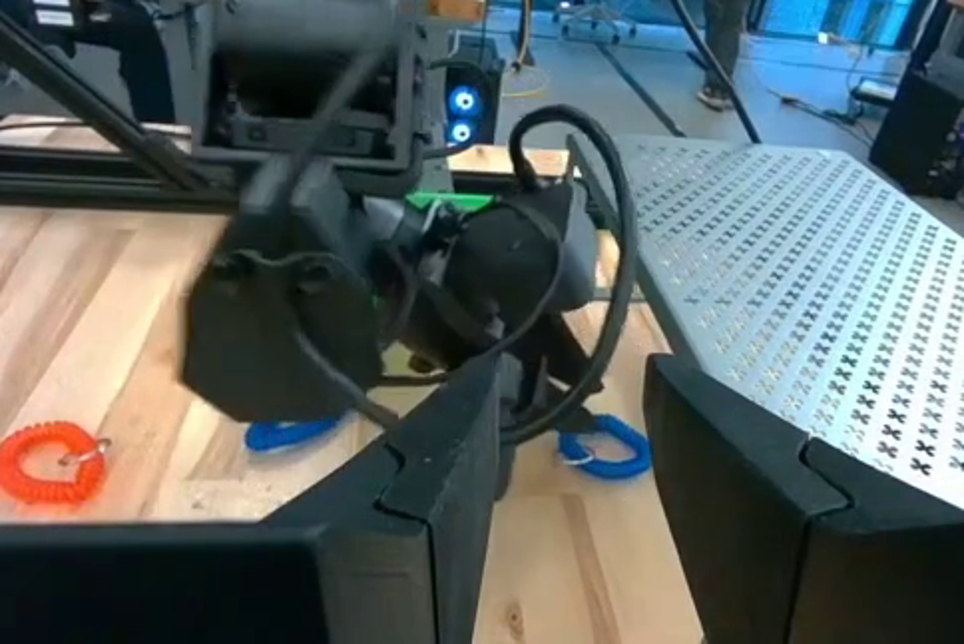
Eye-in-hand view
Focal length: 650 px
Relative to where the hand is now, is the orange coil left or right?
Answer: left
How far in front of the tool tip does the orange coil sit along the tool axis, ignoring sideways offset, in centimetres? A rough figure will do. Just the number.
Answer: 16
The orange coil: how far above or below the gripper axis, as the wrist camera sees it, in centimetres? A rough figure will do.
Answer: down 15
